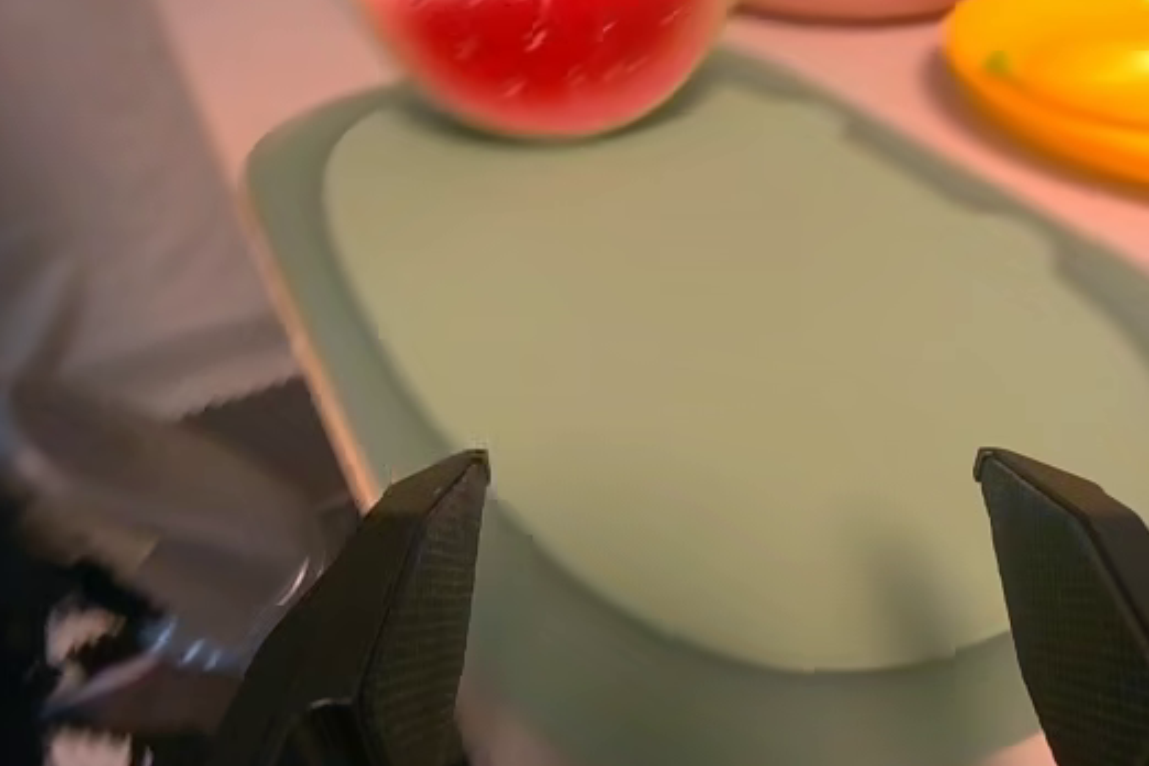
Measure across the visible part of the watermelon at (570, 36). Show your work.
Physical size ≈ 11.4 cm
Opposite edges: (398, 57), (726, 18)
Size in the image = √((726 - 398)² + (57 - 18)²) = 330 px
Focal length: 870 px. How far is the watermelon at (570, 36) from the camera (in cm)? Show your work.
Depth = focal length · physical size / size in the image = 870 · 11.4 / 330 = 30.1 cm
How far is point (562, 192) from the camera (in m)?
0.289
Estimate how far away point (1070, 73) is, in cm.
30.2
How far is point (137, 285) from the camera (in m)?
0.768
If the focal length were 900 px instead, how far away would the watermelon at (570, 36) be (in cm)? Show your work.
Depth = focal length · physical size / size in the image = 900 · 11.4 / 330 = 31.1 cm
